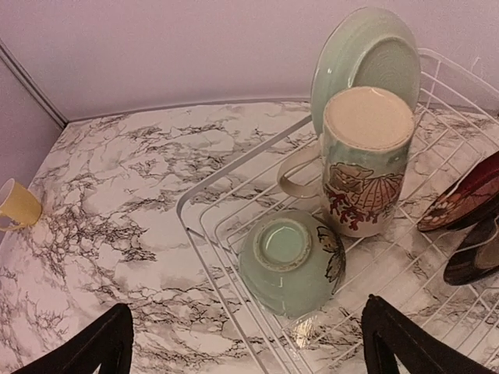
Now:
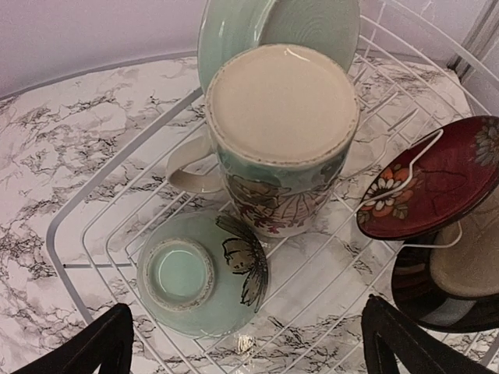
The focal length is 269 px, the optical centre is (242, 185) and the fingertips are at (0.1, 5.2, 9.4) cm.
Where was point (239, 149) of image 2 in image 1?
[345, 140]
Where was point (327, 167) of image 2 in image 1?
[396, 157]
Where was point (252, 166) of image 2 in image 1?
[352, 150]
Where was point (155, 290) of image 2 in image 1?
[262, 254]
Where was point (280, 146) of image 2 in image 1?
[368, 140]
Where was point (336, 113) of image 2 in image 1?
[400, 125]
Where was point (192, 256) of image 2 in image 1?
[294, 232]
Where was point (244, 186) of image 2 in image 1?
[343, 172]
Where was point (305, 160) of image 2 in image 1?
[383, 147]
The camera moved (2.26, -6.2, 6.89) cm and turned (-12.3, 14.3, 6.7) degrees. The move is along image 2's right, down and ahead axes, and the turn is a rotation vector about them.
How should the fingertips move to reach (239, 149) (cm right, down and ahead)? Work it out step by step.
In image 1: (345, 140)
Lens distortion: small
Corrected for the turn = (345, 140) rotated by (12.3, -14.3, -6.7) degrees = (268, 74)
Parallax in y = 74 - 149 = -75 px
Pixels from centre = 74 - 185 = -111 px
Depth = (focal length × move down - pixels from centre × move ahead) / parallax = (269 × (-6.2) - (-111) × 6.89) / (-75) = (-1667.8 - (-764.79)) / (-75) = -903.01 / (-75) = 12.0 cm
Right of the camera = (x - centre x) × depth / focal length = (239 - 242) × 12.0 / 269 = -0.1 cm
Down from the camera = (y - centre y) × depth / focal length = (149 - 185) × 12.0 / 269 = -1.6 cm
From the fingertips = (right, down, depth) - fingertips = (-0.1, -1.6, 12.0) - (0.1, 5.2, 9.4) = (-0.2, -6.8, 2.6) cm
Would the fingertips close on that exact spot? no
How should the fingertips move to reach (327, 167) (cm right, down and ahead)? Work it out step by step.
In image 1: (396, 157)
Lens distortion: too large to triangulate
Estimated depth ≈ 11.7 cm
Right of the camera = (x - centre x) × depth / focal length = (327 - 242) × 11.7 / 269 = 3.7 cm
Down from the camera = (y - centre y) × depth / focal length = (167 - 185) × 11.7 / 269 = -0.8 cm
From the fingertips = (right, down, depth) - fingertips = (3.7, -0.8, 11.7) - (0.1, 5.2, 9.4) = (3.6, -6.0, 2.3) cm
Would the fingertips close on that exact spot? no
